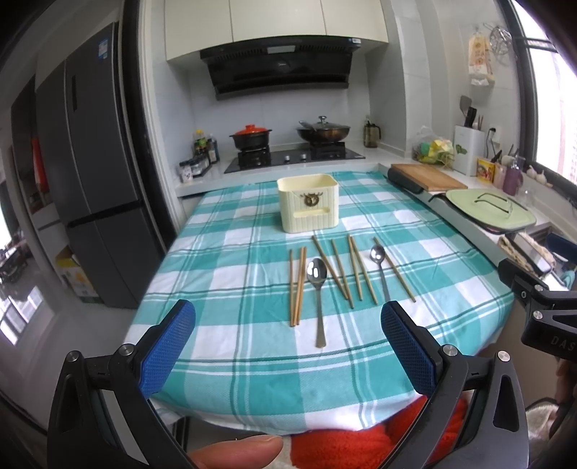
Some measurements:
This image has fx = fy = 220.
Placing a thin print of this photo face up on a lightbox and looking down, which side would the fridge at pixel [103, 165] appear on: left or right? Format: JSON -> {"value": "left"}
Is it false that the fridge at pixel [103, 165] sits left of the photo's centre? Format: JSON -> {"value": "no"}
